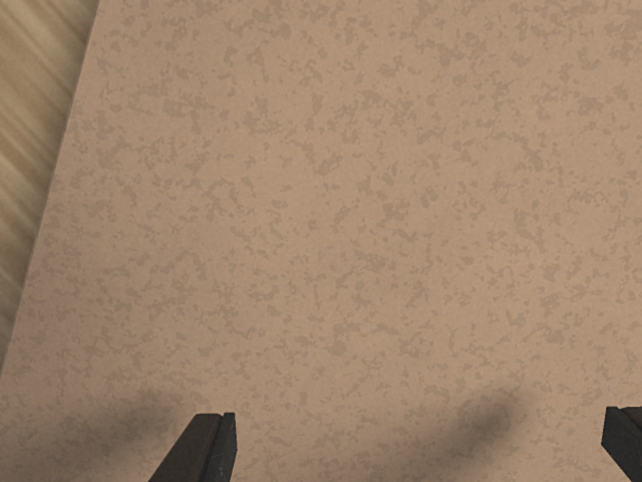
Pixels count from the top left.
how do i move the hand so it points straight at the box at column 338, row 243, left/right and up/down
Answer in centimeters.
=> Left by 1.5cm, then up by 3.1cm
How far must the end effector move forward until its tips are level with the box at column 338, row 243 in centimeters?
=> 2.2cm
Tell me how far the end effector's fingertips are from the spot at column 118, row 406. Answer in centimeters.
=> 7.2cm
